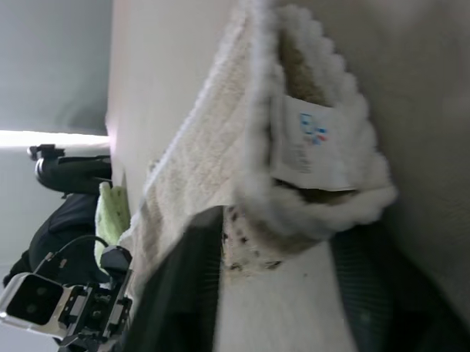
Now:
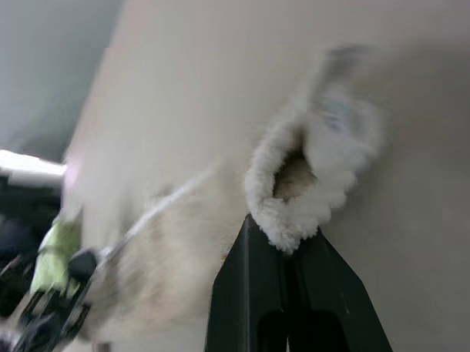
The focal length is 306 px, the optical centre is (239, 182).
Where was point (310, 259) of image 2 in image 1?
on the gripper
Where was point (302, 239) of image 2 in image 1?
on the gripper
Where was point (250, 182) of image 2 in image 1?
moved
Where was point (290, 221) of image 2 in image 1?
moved
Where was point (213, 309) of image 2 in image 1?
on the gripper
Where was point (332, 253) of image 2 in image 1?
on the gripper
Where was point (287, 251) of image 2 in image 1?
moved
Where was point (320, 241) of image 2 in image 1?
on the gripper
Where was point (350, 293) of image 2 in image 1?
on the gripper
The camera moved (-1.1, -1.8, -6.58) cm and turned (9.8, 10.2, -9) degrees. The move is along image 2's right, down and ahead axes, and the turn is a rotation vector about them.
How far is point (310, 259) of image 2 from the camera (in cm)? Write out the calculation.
Match in image 1: it moves with the camera, so can't triangulate
Depth by eye ≈ 6.6 cm
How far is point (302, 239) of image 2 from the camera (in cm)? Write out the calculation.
Match in image 1: it moves with the camera, so can't triangulate
Depth by eye ≈ 6.9 cm
